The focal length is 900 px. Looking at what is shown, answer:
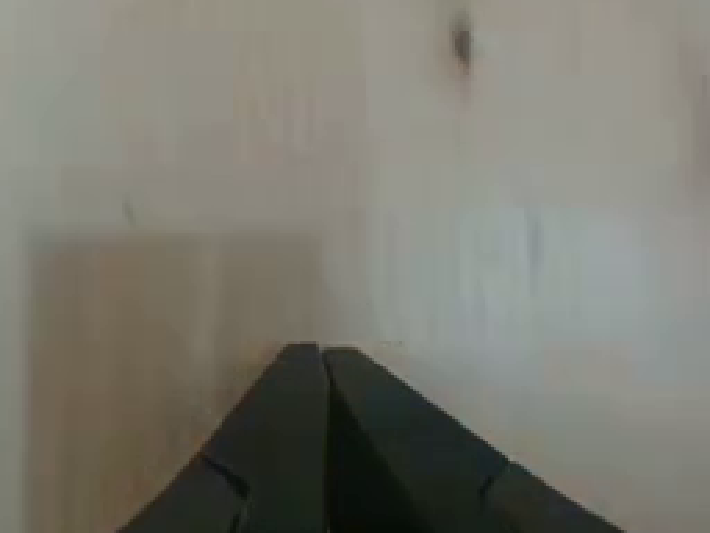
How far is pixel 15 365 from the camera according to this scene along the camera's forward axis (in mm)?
108

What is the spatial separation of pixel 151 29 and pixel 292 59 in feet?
0.06

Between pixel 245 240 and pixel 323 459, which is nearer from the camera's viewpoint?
pixel 323 459

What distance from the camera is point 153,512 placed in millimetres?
65

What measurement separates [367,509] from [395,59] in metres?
0.06

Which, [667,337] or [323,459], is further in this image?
[667,337]

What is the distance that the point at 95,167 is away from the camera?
111mm

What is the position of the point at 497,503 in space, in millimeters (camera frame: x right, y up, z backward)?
(10, -17, -69)

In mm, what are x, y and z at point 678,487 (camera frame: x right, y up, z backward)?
(40, -27, -119)

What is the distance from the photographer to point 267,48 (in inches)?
4.50

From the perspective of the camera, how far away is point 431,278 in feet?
0.38

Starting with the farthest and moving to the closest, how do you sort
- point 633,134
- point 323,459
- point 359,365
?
point 633,134, point 359,365, point 323,459

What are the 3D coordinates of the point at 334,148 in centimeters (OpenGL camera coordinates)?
(-0.3, 1.5, -11.4)

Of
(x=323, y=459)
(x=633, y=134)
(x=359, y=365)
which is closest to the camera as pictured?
(x=323, y=459)

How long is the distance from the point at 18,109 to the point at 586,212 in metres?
0.07

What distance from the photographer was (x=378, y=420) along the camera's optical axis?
84mm

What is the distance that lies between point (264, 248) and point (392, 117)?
0.076 feet

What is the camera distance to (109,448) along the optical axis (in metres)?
0.11

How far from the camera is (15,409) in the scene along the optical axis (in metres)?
0.11

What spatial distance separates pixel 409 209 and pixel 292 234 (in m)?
0.01

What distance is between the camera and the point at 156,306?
111 mm
